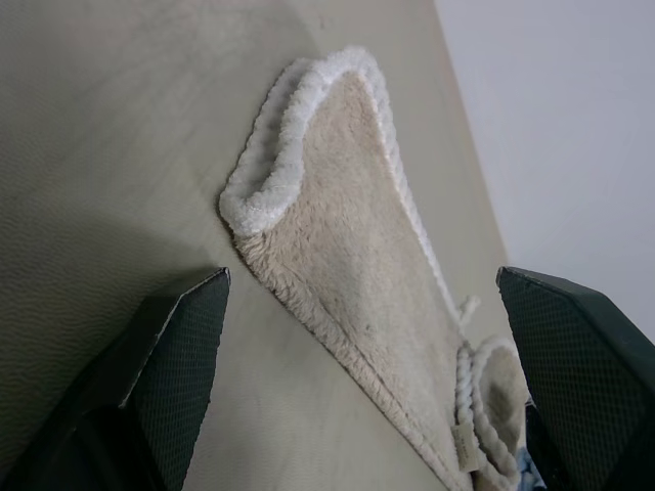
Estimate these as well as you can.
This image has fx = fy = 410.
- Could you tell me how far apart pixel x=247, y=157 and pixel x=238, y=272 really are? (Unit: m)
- 0.032 m
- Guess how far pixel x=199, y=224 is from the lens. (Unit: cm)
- 9.8 cm
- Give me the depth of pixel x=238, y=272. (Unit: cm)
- 10.6 cm
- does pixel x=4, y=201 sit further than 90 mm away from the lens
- no
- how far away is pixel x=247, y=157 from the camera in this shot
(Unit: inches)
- 4.4 in
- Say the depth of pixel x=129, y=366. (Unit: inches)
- 2.4 in
